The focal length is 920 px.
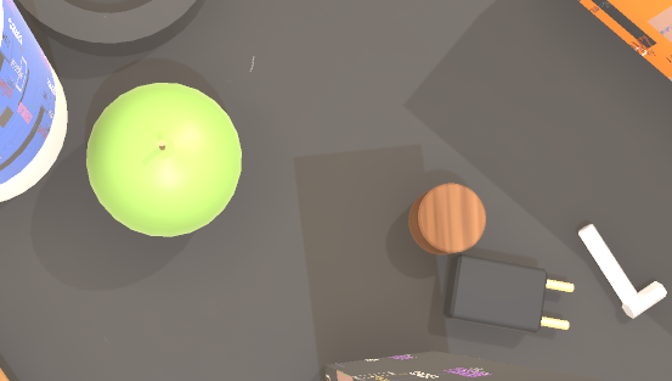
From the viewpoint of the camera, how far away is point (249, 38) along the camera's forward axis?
18.61 inches

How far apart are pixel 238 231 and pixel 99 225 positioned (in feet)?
0.227

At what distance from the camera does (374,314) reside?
18.27 inches

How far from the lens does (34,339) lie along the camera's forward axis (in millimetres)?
437

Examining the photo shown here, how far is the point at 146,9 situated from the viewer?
442mm

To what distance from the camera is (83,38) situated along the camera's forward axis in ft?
1.429

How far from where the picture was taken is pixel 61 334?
44.0cm

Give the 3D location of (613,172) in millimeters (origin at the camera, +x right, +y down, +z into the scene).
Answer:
(145, -9, 493)

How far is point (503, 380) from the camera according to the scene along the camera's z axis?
0.304 m

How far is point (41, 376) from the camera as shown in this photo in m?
0.436

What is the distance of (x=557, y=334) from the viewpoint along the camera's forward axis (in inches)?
18.78

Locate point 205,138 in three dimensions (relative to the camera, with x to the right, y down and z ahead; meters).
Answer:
(-0.057, -0.023, 0.401)

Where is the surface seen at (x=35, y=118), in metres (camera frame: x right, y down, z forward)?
(-0.125, -0.030, 0.379)
